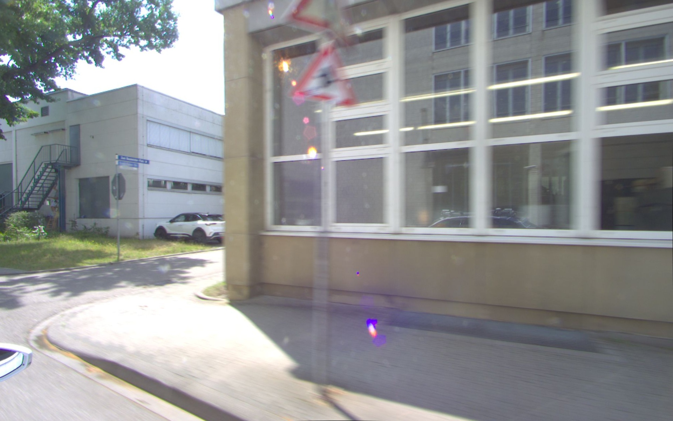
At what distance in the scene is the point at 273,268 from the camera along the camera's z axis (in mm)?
5897

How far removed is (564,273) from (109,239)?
17265 mm

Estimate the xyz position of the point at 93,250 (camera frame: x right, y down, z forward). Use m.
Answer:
(-8.79, 1.17, 12.41)

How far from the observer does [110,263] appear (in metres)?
10.8

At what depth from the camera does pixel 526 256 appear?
430 centimetres

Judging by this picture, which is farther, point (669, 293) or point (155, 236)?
point (155, 236)

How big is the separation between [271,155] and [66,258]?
9590 millimetres

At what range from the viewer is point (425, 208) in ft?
32.3

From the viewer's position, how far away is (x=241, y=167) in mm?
5728

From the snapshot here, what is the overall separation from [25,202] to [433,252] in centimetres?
2566

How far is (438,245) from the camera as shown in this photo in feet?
15.5

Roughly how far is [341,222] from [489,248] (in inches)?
86.6

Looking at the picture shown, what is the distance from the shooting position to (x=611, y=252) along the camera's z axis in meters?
3.94

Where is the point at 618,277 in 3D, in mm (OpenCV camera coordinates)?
(3203, 661, 3911)

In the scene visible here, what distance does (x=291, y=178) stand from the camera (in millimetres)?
6547

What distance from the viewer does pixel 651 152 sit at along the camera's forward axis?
7769 millimetres

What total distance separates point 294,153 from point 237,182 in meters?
1.78

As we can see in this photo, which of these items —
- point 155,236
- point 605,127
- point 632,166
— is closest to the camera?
point 605,127

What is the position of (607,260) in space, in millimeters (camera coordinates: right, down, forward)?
(3125, 484, 3972)

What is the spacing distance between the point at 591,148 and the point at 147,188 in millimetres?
19442

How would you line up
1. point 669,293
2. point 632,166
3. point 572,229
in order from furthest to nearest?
point 632,166, point 572,229, point 669,293

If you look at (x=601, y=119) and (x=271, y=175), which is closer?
(x=601, y=119)

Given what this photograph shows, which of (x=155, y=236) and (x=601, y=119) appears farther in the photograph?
(x=155, y=236)
